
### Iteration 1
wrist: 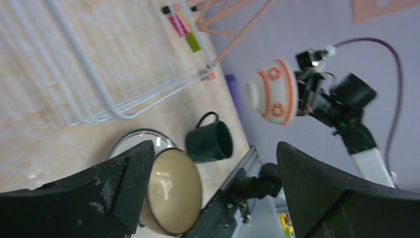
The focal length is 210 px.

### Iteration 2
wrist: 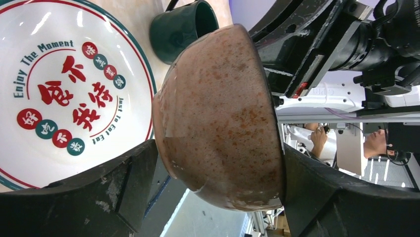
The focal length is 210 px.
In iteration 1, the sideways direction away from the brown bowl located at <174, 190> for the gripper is right.
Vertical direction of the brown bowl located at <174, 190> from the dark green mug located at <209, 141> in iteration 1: down
